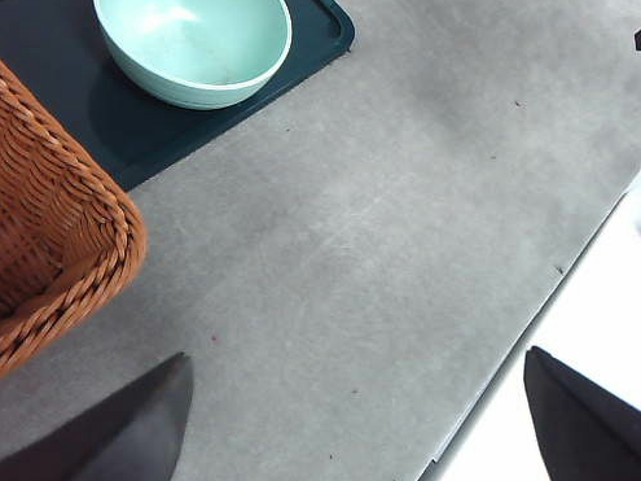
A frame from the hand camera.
What 3D move, in the hand's own frame, puts the fingertips on the bowl at pixel <192, 17>?
a) right: 12.2 centimeters / down: 6.2 centimeters / forward: 34.4 centimeters
b) left: 12.2 centimeters / up: 6.2 centimeters / forward: 34.4 centimeters
c) right: 12.2 centimeters / up: 6.2 centimeters / forward: 34.4 centimeters
d) left: 12.2 centimeters / down: 6.2 centimeters / forward: 34.4 centimeters
b

